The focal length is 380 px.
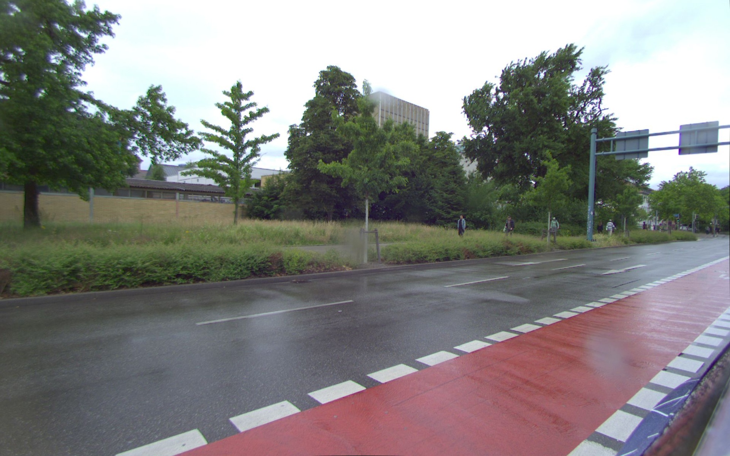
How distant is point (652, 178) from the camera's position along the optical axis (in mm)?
49330

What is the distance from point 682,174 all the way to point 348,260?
88.8m

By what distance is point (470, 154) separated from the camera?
127 feet

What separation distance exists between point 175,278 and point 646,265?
15.9 meters

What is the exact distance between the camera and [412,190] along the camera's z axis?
38109 mm

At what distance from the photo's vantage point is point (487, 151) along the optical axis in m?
38.2

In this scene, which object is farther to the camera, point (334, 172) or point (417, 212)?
point (417, 212)

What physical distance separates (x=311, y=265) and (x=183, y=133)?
11020mm

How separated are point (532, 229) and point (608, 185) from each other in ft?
63.2

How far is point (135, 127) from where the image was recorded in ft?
56.3

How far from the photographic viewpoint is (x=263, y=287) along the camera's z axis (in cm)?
966

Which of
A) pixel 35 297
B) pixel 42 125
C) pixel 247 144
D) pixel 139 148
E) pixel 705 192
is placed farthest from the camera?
pixel 705 192

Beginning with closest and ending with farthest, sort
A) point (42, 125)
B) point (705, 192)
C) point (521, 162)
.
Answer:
point (42, 125) → point (521, 162) → point (705, 192)

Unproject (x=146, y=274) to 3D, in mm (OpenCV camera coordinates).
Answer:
(-4553, 1055, 8054)

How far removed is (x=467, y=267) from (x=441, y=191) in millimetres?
21116

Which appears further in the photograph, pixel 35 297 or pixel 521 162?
pixel 521 162

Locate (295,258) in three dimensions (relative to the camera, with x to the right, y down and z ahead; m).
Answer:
(-1.75, 0.91, 10.26)

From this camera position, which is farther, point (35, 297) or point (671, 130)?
point (671, 130)

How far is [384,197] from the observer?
38.4 meters

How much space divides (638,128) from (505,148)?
14039mm

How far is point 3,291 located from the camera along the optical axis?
279 inches

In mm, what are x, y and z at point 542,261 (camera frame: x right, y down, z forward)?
(7625, 1520, 15807)

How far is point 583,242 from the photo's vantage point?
23.1m
